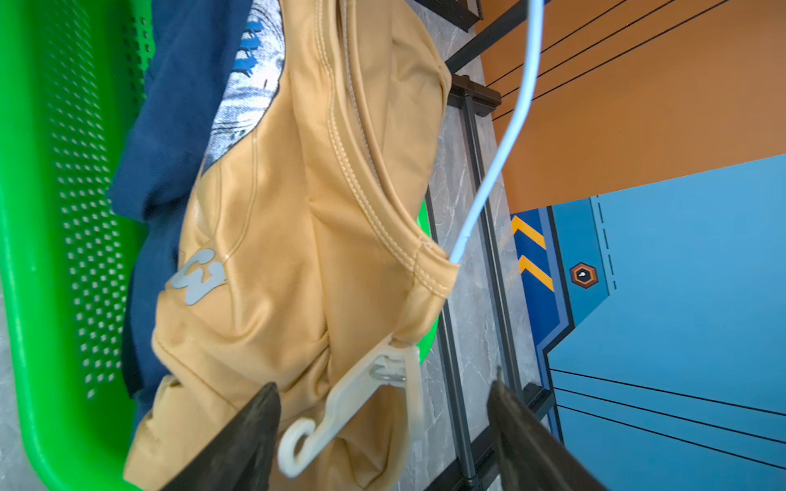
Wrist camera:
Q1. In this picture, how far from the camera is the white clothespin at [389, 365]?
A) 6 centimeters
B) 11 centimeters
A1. B) 11 centimeters

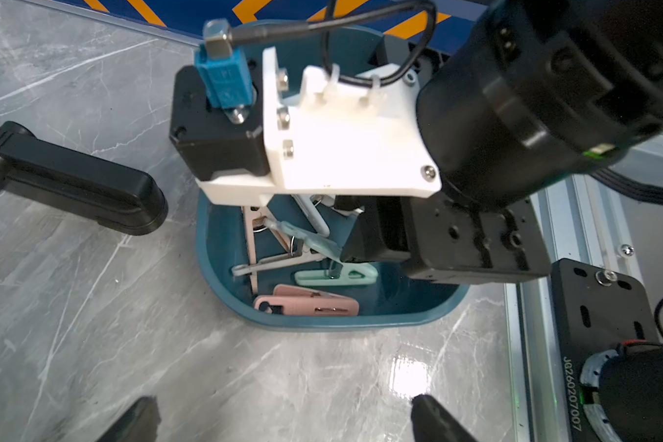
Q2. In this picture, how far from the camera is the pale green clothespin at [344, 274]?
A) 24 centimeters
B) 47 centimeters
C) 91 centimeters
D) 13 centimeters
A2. A) 24 centimeters

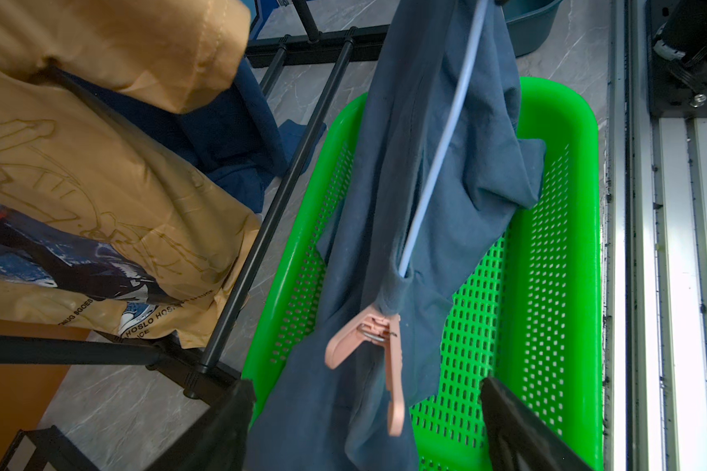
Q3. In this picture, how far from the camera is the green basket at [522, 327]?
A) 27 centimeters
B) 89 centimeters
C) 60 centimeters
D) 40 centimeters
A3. A) 27 centimeters

